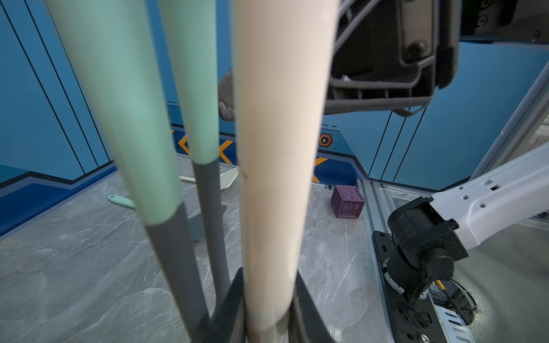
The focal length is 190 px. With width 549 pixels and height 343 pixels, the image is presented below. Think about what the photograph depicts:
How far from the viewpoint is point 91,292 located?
309mm

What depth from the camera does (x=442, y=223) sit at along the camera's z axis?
26.0 cm

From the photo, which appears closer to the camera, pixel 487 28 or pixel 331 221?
pixel 487 28

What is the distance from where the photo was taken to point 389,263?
0.35 metres

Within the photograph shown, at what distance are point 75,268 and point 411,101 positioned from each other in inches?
20.31

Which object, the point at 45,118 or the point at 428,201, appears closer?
the point at 428,201

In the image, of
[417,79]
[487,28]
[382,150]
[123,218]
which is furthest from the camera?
[382,150]

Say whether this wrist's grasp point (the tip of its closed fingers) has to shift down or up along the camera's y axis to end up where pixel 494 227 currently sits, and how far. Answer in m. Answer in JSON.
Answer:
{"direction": "down", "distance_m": 0.020}

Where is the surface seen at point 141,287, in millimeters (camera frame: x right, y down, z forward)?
(-210, 186, 319)

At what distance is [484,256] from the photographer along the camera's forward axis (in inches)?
16.30

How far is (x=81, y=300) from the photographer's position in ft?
0.98

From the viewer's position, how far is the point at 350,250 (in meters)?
0.40

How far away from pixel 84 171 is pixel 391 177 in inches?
35.38

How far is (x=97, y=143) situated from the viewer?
55.7 centimetres

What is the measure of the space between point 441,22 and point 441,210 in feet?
0.90

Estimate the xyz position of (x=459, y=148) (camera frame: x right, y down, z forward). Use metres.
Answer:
(0.509, -0.050, 0.511)

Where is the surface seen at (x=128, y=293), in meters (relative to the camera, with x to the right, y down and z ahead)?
(-0.227, 0.191, 0.310)

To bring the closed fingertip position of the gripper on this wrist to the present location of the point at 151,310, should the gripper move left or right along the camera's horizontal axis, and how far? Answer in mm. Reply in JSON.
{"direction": "left", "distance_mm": 179}

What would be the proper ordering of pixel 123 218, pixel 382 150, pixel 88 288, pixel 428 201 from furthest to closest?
1. pixel 382 150
2. pixel 123 218
3. pixel 88 288
4. pixel 428 201

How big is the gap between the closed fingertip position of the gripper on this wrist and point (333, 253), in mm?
347

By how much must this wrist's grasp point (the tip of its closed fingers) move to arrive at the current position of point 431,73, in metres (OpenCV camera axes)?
(0.079, -0.094, -0.003)

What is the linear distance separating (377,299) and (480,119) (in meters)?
0.49

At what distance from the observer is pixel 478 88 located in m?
0.45

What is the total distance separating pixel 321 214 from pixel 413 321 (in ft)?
0.78

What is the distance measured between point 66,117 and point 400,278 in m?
0.80

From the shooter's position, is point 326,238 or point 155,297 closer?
point 155,297

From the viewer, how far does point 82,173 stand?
0.53 m
